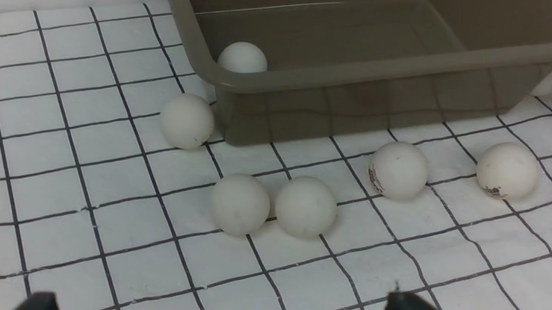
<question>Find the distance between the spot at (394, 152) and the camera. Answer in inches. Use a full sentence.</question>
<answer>Relative to the camera, the spot at (394, 152) sits at a depth of 19 inches.</answer>
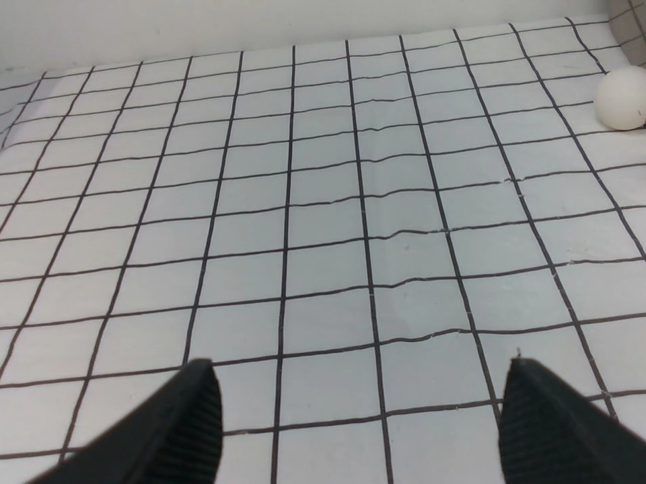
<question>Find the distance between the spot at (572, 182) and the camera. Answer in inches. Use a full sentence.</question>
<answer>Relative to the camera, the spot at (572, 182) sits at a depth of 14 inches.</answer>
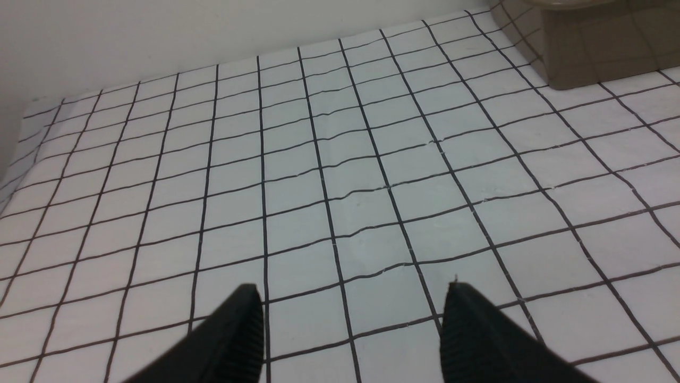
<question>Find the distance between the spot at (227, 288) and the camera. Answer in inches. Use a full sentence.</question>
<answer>Relative to the camera, the spot at (227, 288) sits at a depth of 12 inches.</answer>
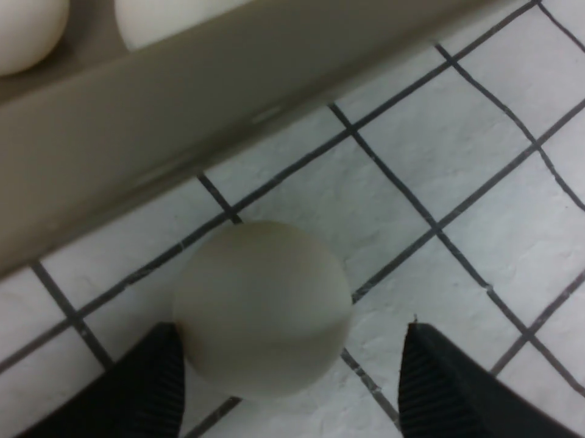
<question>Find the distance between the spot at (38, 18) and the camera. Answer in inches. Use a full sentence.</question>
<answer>Relative to the camera, the spot at (38, 18) sits at a depth of 5 inches.</answer>
